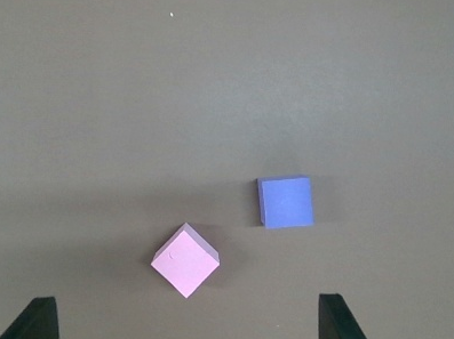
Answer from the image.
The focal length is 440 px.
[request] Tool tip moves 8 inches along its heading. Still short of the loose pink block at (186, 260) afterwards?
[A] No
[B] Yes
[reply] [B] Yes
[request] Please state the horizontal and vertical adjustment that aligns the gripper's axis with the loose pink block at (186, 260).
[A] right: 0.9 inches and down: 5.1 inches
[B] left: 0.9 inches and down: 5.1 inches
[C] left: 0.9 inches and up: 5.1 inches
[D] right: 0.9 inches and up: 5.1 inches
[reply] [B] left: 0.9 inches and down: 5.1 inches
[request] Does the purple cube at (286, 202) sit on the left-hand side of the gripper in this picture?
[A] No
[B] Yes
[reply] [A] No
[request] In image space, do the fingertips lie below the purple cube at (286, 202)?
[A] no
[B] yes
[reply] [B] yes
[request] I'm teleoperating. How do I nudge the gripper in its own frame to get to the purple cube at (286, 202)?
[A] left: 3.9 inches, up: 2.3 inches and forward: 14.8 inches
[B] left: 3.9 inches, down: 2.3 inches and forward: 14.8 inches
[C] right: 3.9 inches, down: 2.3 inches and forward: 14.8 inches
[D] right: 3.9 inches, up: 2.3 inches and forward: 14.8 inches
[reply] [C] right: 3.9 inches, down: 2.3 inches and forward: 14.8 inches
